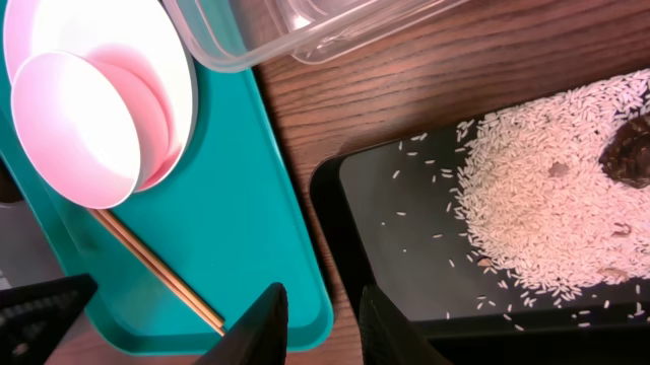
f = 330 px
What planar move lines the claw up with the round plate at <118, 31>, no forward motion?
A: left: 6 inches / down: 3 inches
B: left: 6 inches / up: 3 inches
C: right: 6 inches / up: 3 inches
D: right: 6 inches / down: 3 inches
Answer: B
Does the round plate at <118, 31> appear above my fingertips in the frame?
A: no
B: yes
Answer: B
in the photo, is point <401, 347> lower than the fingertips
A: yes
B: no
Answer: A
